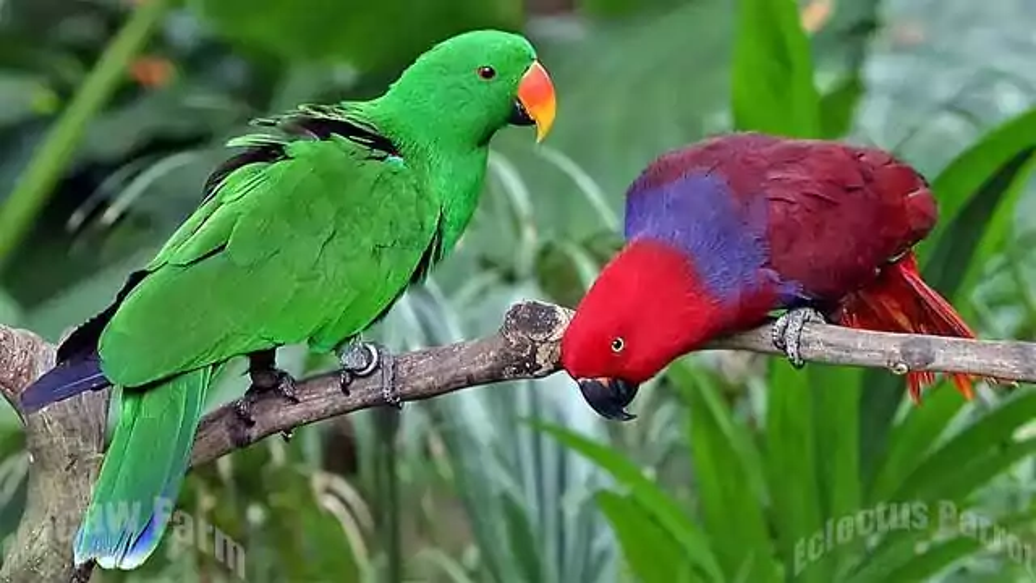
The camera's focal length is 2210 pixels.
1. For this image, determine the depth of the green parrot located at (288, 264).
1.135 m, roughly.
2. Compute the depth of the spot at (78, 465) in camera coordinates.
Looks like 1.101 m.
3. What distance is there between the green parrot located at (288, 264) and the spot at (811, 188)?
That's roughly 0.284 m.
